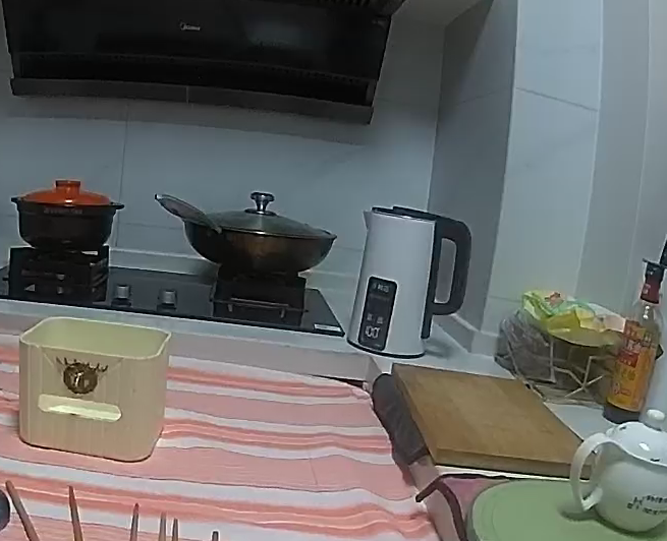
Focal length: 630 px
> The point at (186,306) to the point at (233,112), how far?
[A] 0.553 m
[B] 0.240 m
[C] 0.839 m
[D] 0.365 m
A
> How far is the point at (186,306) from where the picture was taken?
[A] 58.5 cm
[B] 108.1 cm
B
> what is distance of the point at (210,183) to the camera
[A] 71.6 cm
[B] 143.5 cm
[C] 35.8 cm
B
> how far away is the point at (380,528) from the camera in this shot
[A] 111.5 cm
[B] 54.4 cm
B
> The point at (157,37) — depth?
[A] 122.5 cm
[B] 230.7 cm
A
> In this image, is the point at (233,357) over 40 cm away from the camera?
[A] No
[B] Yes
B
